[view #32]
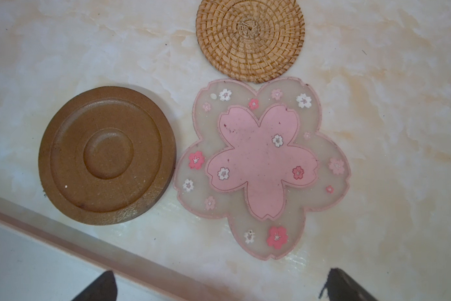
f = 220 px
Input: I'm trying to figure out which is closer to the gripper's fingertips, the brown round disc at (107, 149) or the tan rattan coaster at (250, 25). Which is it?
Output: The brown round disc
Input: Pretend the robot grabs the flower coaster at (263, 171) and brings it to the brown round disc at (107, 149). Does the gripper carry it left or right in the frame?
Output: Left
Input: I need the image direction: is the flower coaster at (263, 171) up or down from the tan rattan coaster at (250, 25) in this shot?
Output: Down
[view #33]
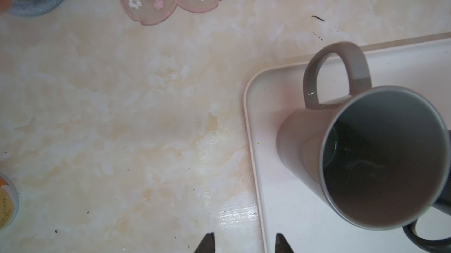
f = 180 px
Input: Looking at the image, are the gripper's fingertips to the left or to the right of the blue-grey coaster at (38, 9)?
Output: Right
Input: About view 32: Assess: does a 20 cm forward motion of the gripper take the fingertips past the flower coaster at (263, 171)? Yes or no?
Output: Yes
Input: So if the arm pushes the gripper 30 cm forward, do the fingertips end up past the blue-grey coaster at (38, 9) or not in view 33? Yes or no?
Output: Yes
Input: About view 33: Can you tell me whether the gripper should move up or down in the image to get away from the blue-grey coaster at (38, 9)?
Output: Down
